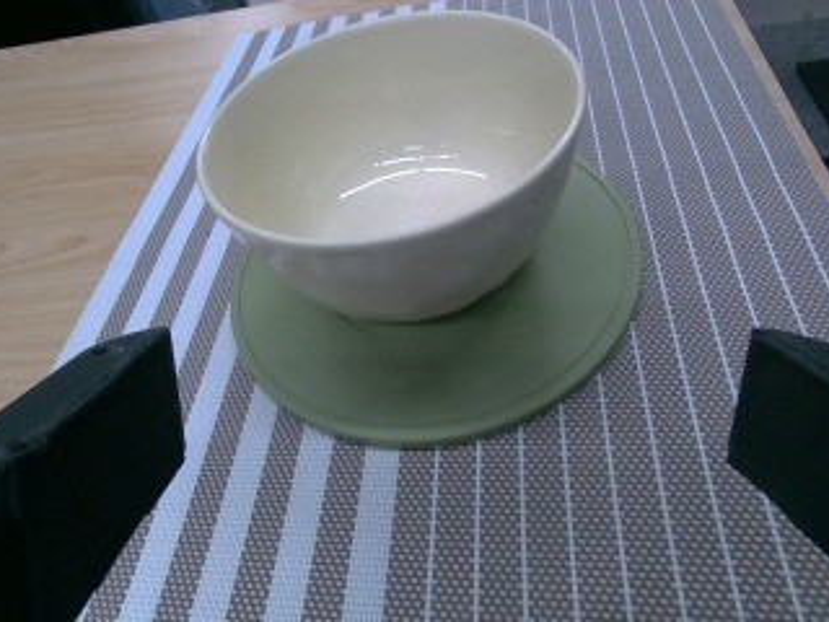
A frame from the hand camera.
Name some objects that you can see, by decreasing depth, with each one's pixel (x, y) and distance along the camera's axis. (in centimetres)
white ceramic bowl: [387, 169], 23.4 cm
green round plate: [501, 361], 18.7 cm

